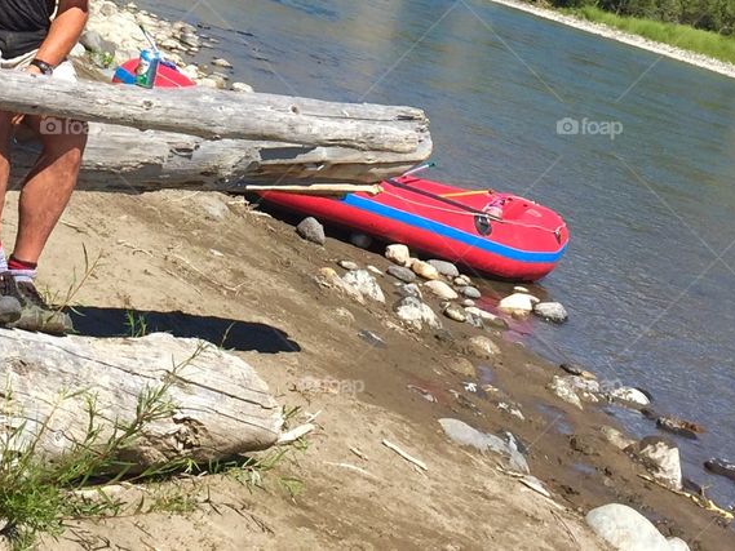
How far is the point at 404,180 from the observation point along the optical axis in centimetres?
1209

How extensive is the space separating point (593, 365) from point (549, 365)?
1.95 feet

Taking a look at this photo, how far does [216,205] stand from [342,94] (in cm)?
1005

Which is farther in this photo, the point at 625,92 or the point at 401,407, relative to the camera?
the point at 625,92

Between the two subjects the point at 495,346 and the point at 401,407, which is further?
the point at 495,346

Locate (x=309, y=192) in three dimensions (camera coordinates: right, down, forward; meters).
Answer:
(-0.29, -0.41, 6.25)

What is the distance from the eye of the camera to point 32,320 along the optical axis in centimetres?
444

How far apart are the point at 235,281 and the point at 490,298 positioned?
4.17m

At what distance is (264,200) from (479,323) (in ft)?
7.05

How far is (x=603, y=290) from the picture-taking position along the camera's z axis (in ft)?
42.1

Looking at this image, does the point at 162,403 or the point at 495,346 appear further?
the point at 495,346

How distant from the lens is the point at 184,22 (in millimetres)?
22617

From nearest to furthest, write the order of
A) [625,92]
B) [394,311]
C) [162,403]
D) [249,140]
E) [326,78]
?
[162,403], [249,140], [394,311], [326,78], [625,92]

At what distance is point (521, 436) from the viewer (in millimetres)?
7962

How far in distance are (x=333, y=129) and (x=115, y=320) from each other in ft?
4.50

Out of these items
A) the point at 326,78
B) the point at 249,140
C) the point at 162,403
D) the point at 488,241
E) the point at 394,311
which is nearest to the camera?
the point at 162,403

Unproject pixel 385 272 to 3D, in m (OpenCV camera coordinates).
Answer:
(0.15, -0.02, 10.89)

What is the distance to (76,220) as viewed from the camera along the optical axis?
23.7 feet

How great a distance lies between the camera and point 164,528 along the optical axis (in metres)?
4.32

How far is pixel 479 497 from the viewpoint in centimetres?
586

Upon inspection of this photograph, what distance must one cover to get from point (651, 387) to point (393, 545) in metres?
5.78

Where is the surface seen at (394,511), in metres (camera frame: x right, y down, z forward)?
(0.11, 0.97, 5.23)

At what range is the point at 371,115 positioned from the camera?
6.09 metres
